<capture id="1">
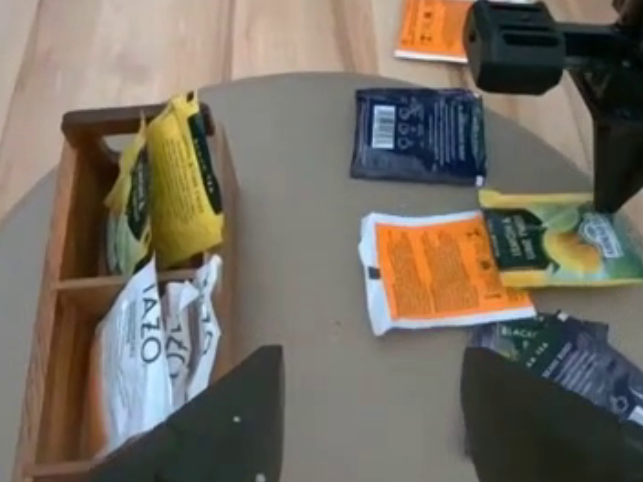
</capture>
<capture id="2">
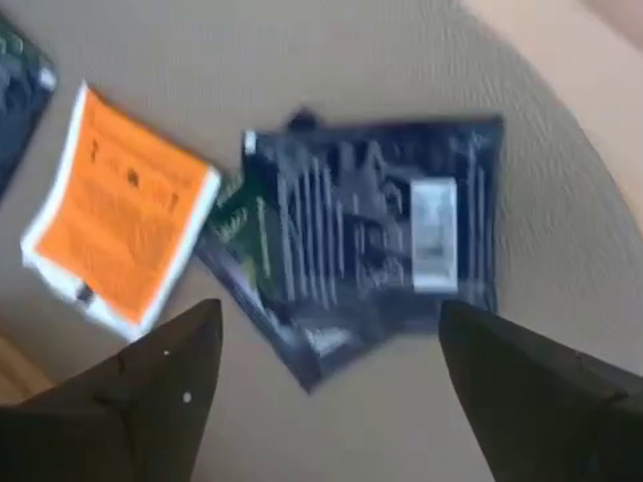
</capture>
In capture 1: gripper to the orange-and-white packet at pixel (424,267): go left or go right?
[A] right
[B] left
[A] right
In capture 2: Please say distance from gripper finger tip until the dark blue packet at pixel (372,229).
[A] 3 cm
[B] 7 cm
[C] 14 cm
[A] 3 cm
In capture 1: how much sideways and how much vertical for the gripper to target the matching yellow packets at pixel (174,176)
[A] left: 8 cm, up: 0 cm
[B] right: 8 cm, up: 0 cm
[A] left: 8 cm, up: 0 cm
